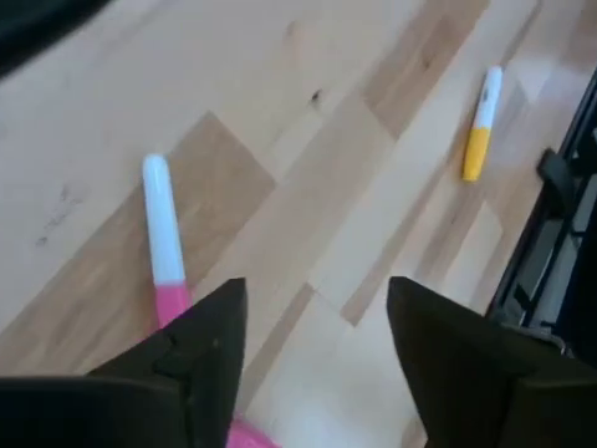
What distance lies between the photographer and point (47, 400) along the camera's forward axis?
0.034m

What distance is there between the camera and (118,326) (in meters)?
0.154

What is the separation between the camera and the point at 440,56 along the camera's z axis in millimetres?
265

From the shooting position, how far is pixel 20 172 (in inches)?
5.38

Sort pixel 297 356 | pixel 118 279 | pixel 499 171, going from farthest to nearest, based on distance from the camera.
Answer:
pixel 499 171
pixel 297 356
pixel 118 279

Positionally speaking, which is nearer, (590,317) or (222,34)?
(222,34)

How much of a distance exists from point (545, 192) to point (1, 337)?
14.72 inches

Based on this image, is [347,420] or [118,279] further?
[347,420]

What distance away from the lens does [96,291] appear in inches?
5.89

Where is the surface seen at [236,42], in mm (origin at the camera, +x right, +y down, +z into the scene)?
(-28, -83, 184)

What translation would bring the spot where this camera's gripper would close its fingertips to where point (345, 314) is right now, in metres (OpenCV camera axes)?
(0.019, 0.029, 0.108)

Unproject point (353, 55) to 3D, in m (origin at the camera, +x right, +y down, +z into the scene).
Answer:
(0.030, -0.093, 0.223)

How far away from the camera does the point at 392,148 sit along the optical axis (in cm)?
23.9

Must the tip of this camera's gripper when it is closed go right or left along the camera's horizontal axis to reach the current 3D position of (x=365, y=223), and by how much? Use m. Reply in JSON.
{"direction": "right", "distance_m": 0.031}

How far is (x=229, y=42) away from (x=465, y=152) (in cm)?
17.7

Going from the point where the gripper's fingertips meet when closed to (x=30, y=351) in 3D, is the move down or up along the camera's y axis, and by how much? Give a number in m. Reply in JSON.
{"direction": "down", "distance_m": 0.025}

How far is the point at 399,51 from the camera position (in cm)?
24.3

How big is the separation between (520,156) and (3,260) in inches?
13.25

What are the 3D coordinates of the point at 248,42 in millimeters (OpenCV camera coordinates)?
(-24, -84, 187)

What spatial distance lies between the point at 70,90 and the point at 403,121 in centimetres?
17.8

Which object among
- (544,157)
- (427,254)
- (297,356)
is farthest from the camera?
(544,157)

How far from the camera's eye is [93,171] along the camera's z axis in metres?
0.150

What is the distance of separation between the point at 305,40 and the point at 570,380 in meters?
0.191

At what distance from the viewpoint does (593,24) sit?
1.284 ft

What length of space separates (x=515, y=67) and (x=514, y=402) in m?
0.324

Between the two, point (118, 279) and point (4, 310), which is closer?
point (4, 310)

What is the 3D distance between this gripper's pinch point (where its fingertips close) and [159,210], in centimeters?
8.0
